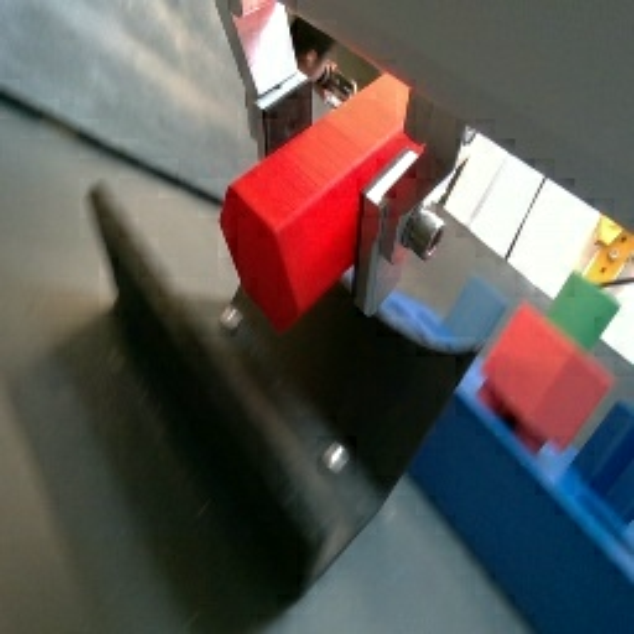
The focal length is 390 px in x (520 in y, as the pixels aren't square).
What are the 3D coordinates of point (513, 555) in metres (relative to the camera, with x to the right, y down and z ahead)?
(0.106, 0.094, 0.200)

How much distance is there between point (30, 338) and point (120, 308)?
0.119 feet

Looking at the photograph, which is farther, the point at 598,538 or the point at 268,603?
the point at 598,538

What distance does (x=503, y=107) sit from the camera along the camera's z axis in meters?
0.06

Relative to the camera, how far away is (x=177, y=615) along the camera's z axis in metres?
0.09

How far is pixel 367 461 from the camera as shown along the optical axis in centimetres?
18.6

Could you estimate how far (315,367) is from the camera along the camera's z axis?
0.20 m

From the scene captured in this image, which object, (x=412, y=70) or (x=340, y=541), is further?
(x=340, y=541)

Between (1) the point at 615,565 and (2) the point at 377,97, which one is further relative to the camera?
(1) the point at 615,565

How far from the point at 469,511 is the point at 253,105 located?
190mm

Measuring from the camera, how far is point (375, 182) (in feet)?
0.38

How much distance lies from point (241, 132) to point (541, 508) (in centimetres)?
38.2

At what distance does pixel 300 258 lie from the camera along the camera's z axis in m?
0.11

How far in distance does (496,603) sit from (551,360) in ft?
0.33

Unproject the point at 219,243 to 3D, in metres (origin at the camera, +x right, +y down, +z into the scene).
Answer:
(-0.073, -0.044, 0.312)

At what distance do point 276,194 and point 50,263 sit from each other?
0.11 metres

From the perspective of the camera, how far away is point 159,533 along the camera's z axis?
0.348ft

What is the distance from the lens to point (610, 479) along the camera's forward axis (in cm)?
25.9

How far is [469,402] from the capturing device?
21.6cm

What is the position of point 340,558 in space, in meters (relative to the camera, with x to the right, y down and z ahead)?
(0.011, 0.068, 0.144)

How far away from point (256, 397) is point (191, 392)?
2.16 inches

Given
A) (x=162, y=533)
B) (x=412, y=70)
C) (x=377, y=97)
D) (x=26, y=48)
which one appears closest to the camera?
(x=412, y=70)

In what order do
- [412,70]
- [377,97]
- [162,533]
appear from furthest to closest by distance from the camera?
[377,97], [162,533], [412,70]
